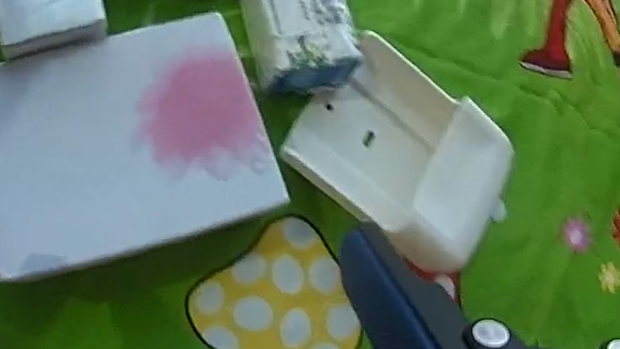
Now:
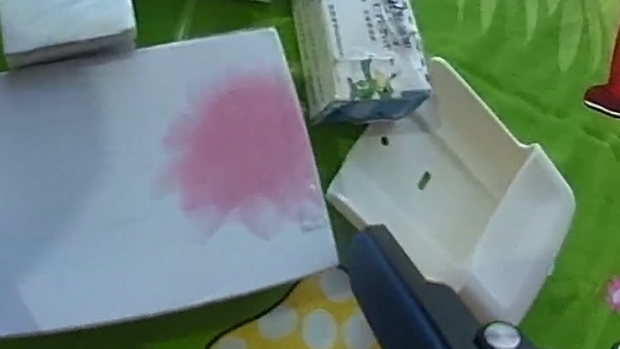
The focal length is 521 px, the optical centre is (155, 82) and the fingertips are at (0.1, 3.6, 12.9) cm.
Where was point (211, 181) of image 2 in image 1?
[176, 137]
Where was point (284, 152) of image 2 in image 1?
[234, 110]
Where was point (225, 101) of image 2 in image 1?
[183, 73]
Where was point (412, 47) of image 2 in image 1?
[342, 22]
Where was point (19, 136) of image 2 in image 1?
[16, 112]
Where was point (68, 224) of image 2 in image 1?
[60, 179]
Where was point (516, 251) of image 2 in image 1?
[457, 192]
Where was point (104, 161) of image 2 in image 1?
[85, 127]
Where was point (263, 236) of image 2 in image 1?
[221, 178]
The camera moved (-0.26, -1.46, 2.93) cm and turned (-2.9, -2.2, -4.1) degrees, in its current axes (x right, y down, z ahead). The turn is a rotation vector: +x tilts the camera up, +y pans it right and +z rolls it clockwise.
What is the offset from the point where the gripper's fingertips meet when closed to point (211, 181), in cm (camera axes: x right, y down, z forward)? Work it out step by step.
Match in image 1: (176, 137)
Lens distortion: small
With the camera's turn undone = (176, 137) rotated by (2.9, 2.2, 4.1) degrees = (193, 113)
Shift in y = 113 - 181 = -68 px
Pixels from centre = 113 - 82 = 31 px
Depth = (focal length * move down - pixels from centre * move ahead) / shift = (521 * (-1.46) - 31 * 2.93) / (-68) = (-760.66 - 90.83) / (-68) = -851.49 / (-68) = 12.5 cm
Right of the camera = (x - centre x) * depth / focal length = (211 - 155) * 12.5 / 521 = 1.3 cm
Down from the camera = (y - centre y) * depth / focal length = (181 - 82) * 12.5 / 521 = 2.4 cm
Offset = (right, down, depth) - fingertips = (1.3, 2.4, 12.5) - (0.1, 3.6, 12.9) = (1.2, -1.2, -0.4) cm
Between the fingers? maybe
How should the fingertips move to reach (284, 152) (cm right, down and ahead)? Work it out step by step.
Match in image 1: (234, 110)
Lens distortion: small
With the camera's turn undone = (234, 110) rotated by (2.9, 2.2, 4.1) degrees = (253, 90)
Shift in y = 90 - 152 = -62 px
Pixels from centre = 90 - 82 = 8 px
Depth = (focal length * move down - pixels from centre * move ahead) / shift = (521 * (-1.46) - 8 * 2.93) / (-62) = (-760.66 - 23.44) / (-62) = -784.1 / (-62) = 12.6 cm
Right of the camera = (x - centre x) * depth / focal length = (284 - 155) * 12.6 / 521 = 3.1 cm
Down from the camera = (y - centre y) * depth / focal length = (152 - 82) * 12.6 / 521 = 1.7 cm
Offset = (right, down, depth) - fingertips = (3.1, 1.7, 12.6) - (0.1, 3.6, 12.9) = (3.0, -1.9, -0.3) cm
Between the fingers? no
